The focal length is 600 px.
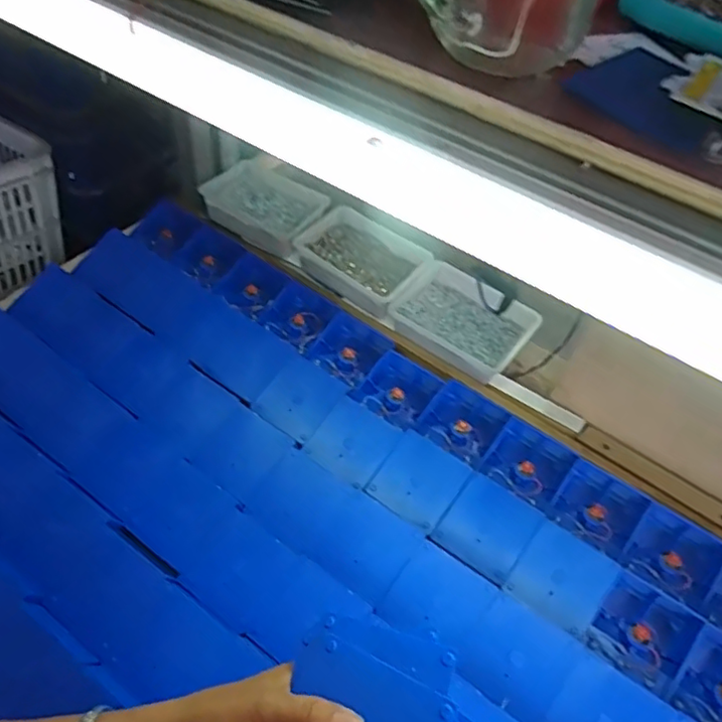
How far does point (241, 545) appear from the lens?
2.037ft

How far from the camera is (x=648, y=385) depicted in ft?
2.40

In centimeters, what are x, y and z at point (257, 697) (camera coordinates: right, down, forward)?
(-5.9, 19.2, 32.9)

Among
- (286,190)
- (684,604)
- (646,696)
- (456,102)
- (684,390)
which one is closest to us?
(456,102)

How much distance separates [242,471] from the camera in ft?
2.17

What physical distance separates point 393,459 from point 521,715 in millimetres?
287

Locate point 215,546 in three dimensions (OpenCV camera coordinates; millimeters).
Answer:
(-153, 195, 619)

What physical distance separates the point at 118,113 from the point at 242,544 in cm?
68.2

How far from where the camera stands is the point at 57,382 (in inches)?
29.48

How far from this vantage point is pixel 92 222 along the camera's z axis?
3.308 feet

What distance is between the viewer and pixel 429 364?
0.81 m

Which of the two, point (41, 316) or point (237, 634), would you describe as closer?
point (237, 634)

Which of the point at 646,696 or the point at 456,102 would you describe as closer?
the point at 456,102

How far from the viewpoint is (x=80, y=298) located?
2.733 feet

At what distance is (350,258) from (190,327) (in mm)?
246

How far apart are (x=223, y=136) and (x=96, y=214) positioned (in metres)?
0.26

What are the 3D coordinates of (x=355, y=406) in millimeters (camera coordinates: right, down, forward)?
(-7, 57, 740)

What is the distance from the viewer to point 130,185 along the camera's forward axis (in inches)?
40.10

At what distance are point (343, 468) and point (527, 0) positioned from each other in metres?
0.50

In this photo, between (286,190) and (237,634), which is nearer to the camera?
(237,634)

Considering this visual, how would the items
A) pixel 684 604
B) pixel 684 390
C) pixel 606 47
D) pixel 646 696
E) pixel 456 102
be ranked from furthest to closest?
pixel 684 390
pixel 684 604
pixel 646 696
pixel 606 47
pixel 456 102

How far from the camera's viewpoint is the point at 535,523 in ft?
2.13

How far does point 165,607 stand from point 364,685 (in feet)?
0.98
